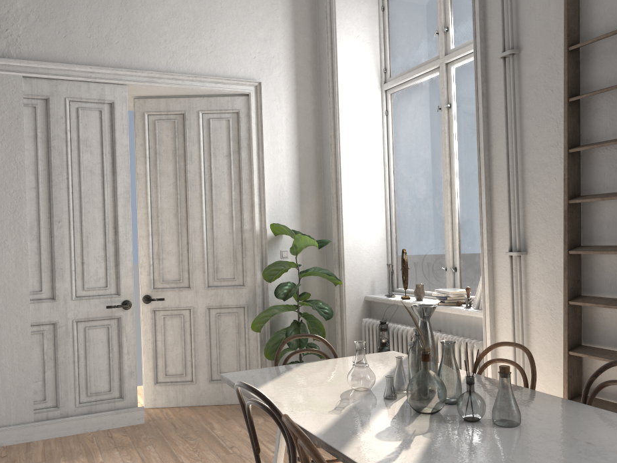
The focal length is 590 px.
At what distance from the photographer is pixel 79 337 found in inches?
186

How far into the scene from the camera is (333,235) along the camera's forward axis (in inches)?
213

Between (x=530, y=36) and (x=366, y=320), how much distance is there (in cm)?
275

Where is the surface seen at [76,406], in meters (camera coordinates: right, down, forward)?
(-1.85, 1.39, 4.69)

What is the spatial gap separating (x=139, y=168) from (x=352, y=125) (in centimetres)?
197

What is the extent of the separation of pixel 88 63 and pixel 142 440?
9.85 ft

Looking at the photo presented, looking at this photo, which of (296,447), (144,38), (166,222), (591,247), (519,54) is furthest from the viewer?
(166,222)

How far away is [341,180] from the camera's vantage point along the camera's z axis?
535cm

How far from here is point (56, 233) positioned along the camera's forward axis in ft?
15.3

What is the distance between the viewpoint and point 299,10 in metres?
5.62

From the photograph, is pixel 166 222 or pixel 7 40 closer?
pixel 7 40

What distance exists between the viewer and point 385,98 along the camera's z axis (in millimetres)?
5533

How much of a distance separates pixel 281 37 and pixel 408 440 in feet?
14.3

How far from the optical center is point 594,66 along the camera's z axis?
2963mm

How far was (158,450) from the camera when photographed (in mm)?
4227

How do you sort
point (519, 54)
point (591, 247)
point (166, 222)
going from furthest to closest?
point (166, 222)
point (519, 54)
point (591, 247)

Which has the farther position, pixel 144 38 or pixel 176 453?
pixel 144 38

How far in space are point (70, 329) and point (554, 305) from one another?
3572 millimetres

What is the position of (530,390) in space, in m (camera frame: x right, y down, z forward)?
(0.98, 0.70, 2.61)

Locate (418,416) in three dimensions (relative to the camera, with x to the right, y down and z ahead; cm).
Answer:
(43, 72, 228)

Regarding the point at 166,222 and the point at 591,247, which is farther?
the point at 166,222

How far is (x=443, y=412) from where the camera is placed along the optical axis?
7.63 feet

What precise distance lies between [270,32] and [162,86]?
3.83 ft
